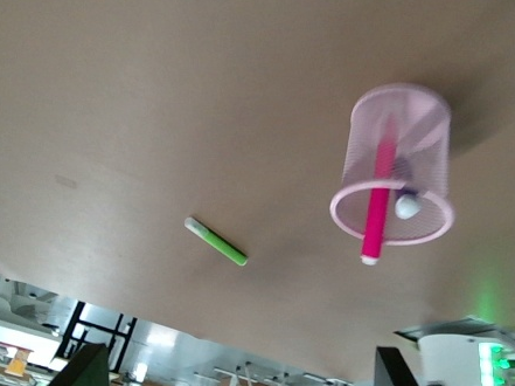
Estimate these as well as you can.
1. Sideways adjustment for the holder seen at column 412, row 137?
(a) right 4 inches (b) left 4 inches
(a) right 4 inches
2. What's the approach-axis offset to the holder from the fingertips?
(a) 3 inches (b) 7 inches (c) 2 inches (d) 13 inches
(b) 7 inches
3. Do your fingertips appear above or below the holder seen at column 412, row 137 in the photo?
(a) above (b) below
(b) below
